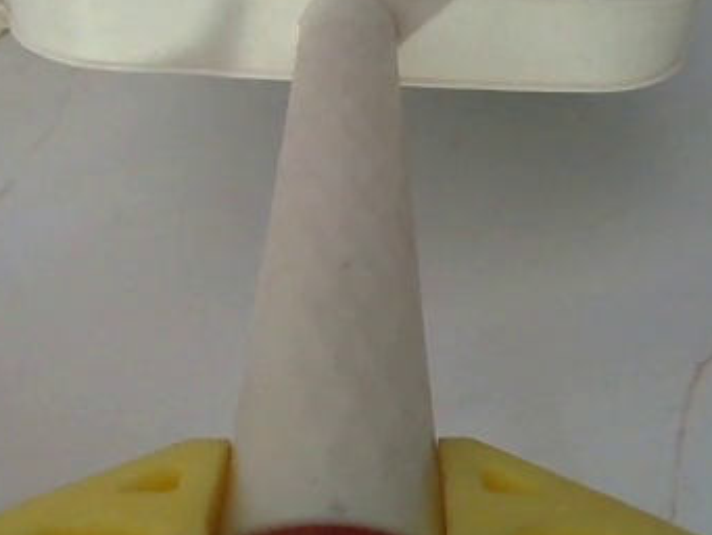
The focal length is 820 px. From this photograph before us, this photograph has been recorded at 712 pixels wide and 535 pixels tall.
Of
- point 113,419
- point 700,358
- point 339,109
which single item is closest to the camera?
point 339,109

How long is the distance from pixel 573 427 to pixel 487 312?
0.038 meters

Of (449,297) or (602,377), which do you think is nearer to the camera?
(602,377)

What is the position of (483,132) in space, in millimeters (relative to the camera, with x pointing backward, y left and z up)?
(-253, -39, 42)

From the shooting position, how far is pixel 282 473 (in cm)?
8.1

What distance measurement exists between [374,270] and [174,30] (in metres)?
0.089

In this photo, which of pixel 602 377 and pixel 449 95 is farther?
pixel 449 95

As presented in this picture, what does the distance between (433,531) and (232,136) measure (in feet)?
0.736

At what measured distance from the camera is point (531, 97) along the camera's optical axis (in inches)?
9.93

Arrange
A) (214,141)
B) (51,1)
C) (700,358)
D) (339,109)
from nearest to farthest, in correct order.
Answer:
1. (339,109)
2. (51,1)
3. (700,358)
4. (214,141)

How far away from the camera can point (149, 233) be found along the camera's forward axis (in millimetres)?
283

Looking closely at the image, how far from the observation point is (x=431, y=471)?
8.7 centimetres

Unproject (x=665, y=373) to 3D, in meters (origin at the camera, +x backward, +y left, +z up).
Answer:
(-0.209, -0.076, -0.026)

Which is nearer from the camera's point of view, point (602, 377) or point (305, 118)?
point (305, 118)

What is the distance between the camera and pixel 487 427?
218 millimetres

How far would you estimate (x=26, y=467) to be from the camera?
262mm

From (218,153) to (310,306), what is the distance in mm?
198

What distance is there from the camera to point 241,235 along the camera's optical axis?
26.9cm

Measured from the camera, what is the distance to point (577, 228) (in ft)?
0.757

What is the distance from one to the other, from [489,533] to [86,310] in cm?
22.7

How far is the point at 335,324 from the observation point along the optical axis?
9.5 cm

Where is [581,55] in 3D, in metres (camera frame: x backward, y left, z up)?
(-0.167, -0.046, 0.044)

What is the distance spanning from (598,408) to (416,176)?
0.087 meters
